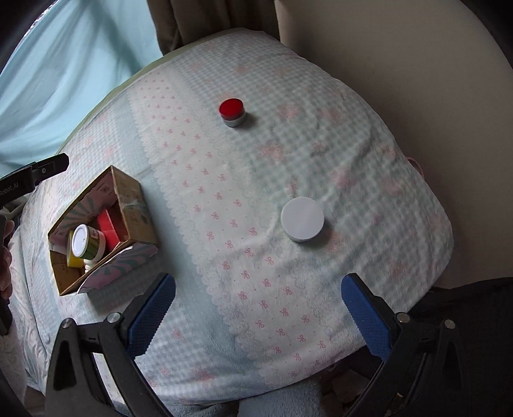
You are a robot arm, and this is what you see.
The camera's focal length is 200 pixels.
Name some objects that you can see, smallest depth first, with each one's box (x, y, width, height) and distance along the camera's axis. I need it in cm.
- white round container: [281, 197, 43, 46], 30.2 cm
- red box: [96, 204, 26, 49], 33.9 cm
- cardboard box: [48, 166, 110, 130], 34.7 cm
- red-lidded jar: [219, 98, 27, 29], 35.7 cm

